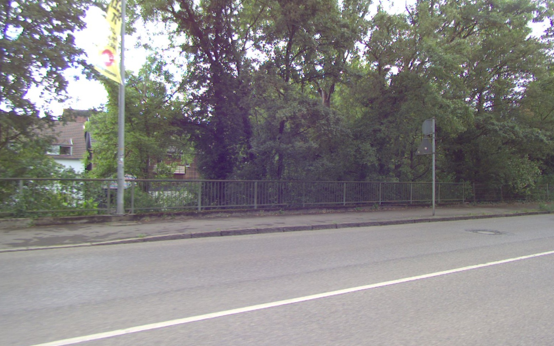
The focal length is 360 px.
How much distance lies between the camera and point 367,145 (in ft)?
50.3

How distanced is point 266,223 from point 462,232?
17.9 ft

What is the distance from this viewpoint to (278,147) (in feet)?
43.1

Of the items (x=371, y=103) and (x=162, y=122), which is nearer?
(x=162, y=122)

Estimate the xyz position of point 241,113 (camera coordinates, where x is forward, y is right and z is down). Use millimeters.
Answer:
(16226, -1614, -2580)

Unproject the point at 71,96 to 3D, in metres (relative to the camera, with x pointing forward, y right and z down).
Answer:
(12.33, -7.29, -2.60)

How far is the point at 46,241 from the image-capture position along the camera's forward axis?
702 cm

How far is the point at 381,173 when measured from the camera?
786 inches

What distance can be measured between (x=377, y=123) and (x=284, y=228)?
8.97m

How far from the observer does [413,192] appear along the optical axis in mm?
17943

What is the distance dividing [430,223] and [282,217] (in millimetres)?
4835

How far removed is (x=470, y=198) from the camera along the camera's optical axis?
2044 centimetres

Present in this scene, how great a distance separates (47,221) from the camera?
9.21m

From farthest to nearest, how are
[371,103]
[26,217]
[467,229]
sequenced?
[371,103]
[467,229]
[26,217]

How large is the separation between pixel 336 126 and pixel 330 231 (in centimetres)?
577

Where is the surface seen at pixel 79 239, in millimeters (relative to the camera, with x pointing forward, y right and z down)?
(7344, -4180, 1358)

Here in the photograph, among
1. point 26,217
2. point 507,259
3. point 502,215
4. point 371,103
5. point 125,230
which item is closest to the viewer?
point 507,259

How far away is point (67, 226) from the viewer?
28.8 feet

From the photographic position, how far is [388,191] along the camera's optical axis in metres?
18.8

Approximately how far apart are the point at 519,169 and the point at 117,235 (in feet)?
79.5

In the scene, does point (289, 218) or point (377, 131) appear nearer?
point (289, 218)

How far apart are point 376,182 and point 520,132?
822 centimetres

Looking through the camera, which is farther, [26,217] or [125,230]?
[26,217]
